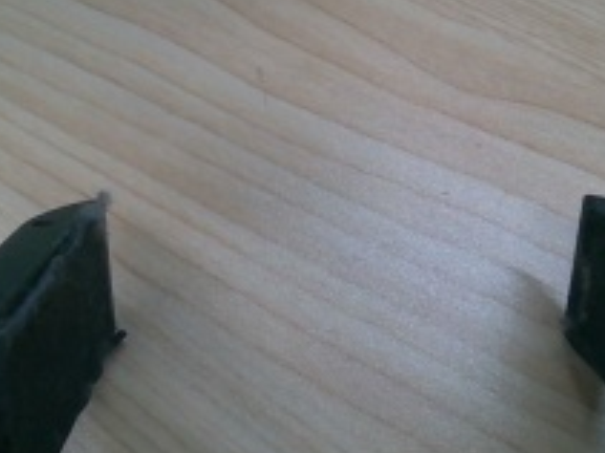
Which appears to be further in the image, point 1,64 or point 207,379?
point 1,64

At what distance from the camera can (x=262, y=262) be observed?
0.121 meters

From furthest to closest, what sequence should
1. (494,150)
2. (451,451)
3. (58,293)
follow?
(494,150)
(451,451)
(58,293)

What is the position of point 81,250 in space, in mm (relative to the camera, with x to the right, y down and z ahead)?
(-29, 3, 82)

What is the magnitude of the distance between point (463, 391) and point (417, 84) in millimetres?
68

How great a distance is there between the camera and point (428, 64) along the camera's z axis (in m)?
0.144

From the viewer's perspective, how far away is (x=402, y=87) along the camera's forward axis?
0.463 feet

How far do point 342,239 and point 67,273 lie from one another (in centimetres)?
5.9

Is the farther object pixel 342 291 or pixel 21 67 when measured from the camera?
pixel 21 67

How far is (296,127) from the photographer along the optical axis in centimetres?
13.5

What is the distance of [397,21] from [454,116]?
0.030m

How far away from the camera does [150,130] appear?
0.134m

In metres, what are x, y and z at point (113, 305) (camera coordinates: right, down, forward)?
(-0.034, 0.014, 0.113)

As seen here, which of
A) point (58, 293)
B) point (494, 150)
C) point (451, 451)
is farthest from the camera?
point (494, 150)

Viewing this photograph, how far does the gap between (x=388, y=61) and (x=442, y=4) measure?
0.024m

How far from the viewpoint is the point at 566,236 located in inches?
4.94

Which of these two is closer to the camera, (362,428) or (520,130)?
(362,428)

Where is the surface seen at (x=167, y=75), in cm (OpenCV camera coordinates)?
(-3.1, -3.5, 14.1)

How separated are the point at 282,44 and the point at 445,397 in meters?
0.086

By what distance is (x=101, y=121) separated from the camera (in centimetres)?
13.4

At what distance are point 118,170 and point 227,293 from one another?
3.6 centimetres

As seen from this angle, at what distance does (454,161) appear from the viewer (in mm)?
133

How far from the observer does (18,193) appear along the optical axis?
0.413 ft
